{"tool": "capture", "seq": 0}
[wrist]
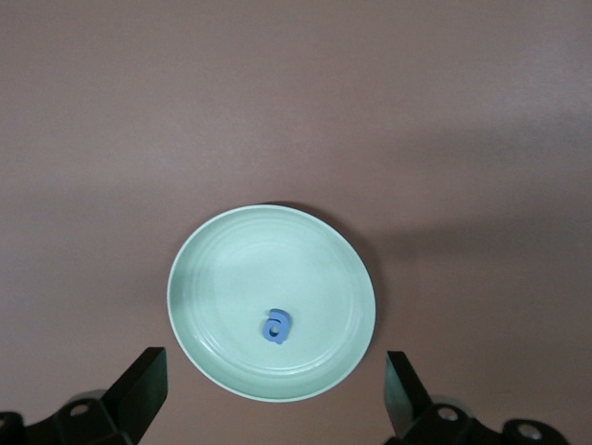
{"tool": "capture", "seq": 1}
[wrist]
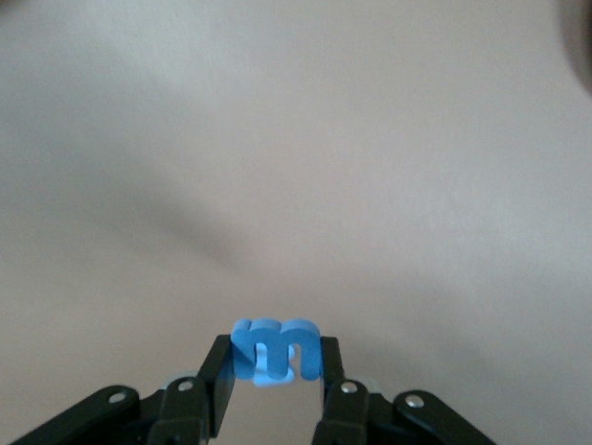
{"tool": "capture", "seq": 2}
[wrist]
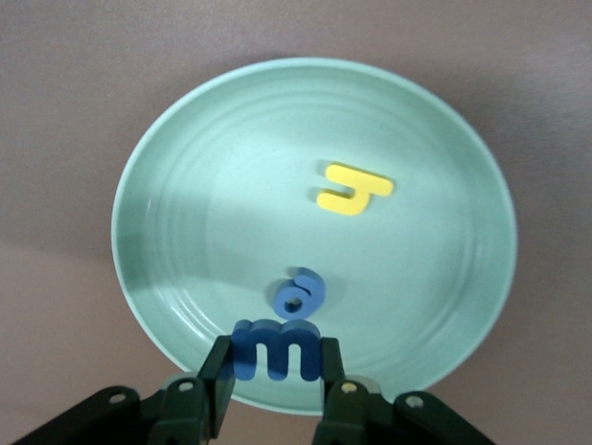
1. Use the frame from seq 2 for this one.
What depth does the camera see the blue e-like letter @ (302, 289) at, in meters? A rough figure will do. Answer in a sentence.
From where the picture was taken, the blue e-like letter @ (302, 289) is about 0.21 m away.
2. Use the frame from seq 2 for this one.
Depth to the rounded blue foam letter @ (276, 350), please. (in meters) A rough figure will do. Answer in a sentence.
In camera coordinates, the rounded blue foam letter @ (276, 350) has a depth of 0.15 m.
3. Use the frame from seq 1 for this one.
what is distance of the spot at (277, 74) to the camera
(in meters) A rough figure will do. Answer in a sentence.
The distance between the lens and the spot at (277, 74) is 0.26 m.
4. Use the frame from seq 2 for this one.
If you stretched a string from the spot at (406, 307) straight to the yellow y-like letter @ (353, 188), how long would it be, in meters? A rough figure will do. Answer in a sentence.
The distance of the spot at (406, 307) from the yellow y-like letter @ (353, 188) is about 0.08 m.
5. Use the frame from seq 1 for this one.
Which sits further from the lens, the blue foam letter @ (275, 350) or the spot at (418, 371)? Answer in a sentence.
Between the spot at (418, 371) and the blue foam letter @ (275, 350), the object deeper in the scene is the spot at (418, 371).
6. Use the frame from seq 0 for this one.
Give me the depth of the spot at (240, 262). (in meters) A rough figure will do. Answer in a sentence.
Seen from the camera, the spot at (240, 262) lies at a depth of 0.37 m.
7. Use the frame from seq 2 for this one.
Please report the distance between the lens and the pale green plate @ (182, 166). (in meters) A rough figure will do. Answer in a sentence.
The pale green plate @ (182, 166) lies at roughly 0.19 m from the camera.
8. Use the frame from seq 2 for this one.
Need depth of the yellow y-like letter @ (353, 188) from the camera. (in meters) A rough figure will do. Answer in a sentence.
The camera is separated from the yellow y-like letter @ (353, 188) by 0.18 m.
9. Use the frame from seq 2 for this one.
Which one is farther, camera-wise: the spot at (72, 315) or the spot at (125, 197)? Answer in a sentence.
Comparing the spot at (125, 197) and the spot at (72, 315), the more distant object is the spot at (72, 315).
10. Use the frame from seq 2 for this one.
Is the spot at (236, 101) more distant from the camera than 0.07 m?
Yes
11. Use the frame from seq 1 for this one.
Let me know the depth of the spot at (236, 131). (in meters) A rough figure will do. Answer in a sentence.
The distance between the lens and the spot at (236, 131) is 0.27 m.
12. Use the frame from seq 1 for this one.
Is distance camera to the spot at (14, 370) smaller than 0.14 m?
No
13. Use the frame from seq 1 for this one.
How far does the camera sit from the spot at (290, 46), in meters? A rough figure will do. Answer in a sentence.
The z-distance from the camera to the spot at (290, 46) is 0.26 m.
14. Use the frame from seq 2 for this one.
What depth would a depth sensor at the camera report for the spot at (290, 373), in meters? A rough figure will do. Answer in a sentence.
The spot at (290, 373) lies at roughly 0.24 m from the camera.
